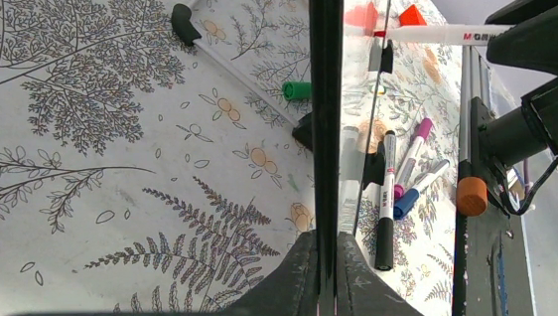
The surface at (538,131) has a depth from the camera of 46 cm.
The difference in camera distance, the surface at (375,228) minus the surface at (105,33), is 7 cm.
Measured from the camera, the surface at (447,176) is 42 cm away.
The surface at (327,30) sits 8 cm from the camera.
The camera is separated from the surface at (48,71) by 20 cm.
The surface at (272,144) lies at roughly 27 cm from the camera.
